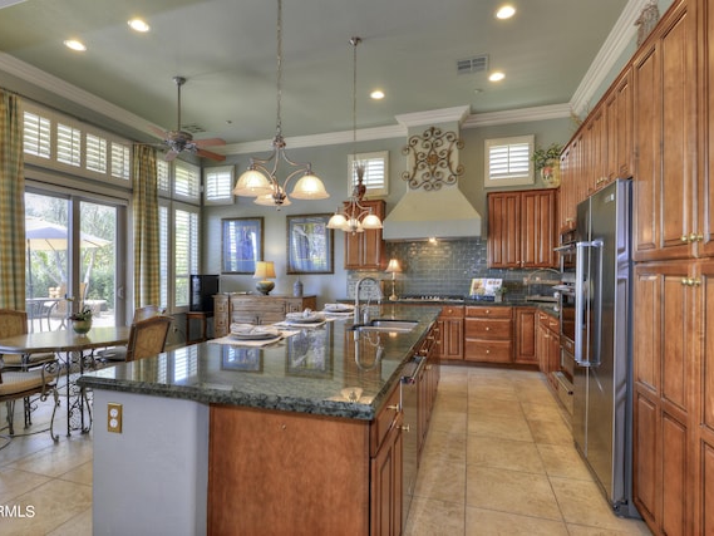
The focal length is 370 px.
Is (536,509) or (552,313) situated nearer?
(536,509)

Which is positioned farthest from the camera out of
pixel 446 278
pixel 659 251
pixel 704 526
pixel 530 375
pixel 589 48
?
pixel 446 278

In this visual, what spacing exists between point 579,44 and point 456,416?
387 centimetres

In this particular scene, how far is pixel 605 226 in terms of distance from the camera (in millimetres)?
2303

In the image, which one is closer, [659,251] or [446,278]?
[659,251]

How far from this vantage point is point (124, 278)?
17.7 ft

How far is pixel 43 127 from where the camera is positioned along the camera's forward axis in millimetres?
4199

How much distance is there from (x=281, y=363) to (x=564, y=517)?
1.82 m

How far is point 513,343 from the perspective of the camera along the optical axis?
5.12 m

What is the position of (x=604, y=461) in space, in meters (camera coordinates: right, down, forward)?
(1.47, 1.15, 2.27)

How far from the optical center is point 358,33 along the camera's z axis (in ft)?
11.6

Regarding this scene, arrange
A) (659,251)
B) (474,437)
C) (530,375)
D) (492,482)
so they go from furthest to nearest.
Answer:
(530,375) → (474,437) → (492,482) → (659,251)

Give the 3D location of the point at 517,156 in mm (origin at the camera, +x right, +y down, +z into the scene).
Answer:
(2342, -1633, 5529)

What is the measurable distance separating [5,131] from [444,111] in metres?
5.18

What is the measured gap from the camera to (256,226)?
21.9 ft

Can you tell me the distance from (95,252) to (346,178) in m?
3.83

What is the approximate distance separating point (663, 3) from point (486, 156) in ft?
9.09

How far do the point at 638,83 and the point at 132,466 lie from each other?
3110 mm

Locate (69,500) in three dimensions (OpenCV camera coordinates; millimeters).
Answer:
(-1669, 1347, 2117)

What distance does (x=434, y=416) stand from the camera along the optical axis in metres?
3.52

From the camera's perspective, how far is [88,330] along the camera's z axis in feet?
10.8

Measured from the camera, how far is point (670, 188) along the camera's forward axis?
177cm
